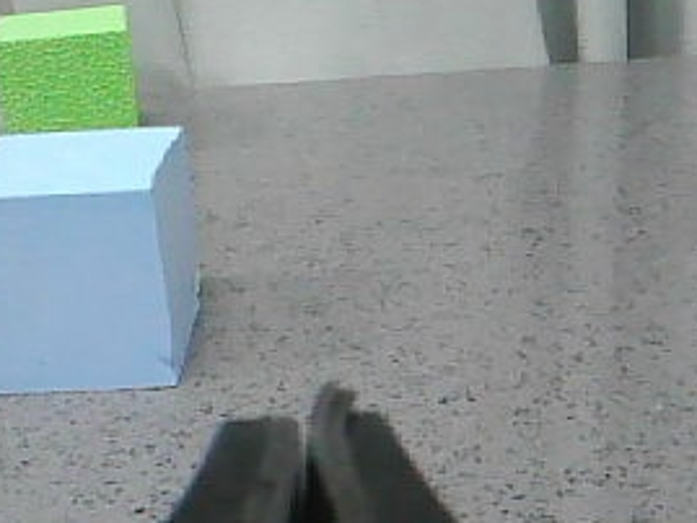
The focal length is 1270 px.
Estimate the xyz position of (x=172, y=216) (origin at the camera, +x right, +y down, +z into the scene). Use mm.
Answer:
(-52, -13, 374)

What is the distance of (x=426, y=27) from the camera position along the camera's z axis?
2.263 feet

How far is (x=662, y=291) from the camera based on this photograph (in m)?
0.41

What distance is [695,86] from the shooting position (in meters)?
0.63

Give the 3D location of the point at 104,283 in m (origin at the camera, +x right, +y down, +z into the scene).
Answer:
(-0.068, 0.006, 0.354)

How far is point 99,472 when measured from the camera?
326mm

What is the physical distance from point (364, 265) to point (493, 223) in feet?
0.19

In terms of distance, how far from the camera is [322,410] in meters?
0.12

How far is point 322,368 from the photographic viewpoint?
372mm

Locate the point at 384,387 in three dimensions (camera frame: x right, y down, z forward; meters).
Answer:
(0.010, 0.035, 0.359)

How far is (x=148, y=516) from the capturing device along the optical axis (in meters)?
0.30

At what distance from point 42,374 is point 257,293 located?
0.09 m

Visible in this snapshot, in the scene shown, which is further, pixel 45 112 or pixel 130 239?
pixel 45 112

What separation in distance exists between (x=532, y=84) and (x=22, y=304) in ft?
1.21

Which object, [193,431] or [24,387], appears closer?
[193,431]

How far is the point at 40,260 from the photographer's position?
0.35 metres

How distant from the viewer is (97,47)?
0.55 metres

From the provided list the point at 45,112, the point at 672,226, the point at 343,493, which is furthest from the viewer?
the point at 45,112

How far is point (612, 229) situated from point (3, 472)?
23.5cm

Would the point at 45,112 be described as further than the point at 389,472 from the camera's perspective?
Yes

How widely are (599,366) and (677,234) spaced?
0.349ft

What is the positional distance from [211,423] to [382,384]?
0.163ft

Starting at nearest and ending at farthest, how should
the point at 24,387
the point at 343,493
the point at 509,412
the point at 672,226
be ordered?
1. the point at 343,493
2. the point at 509,412
3. the point at 24,387
4. the point at 672,226
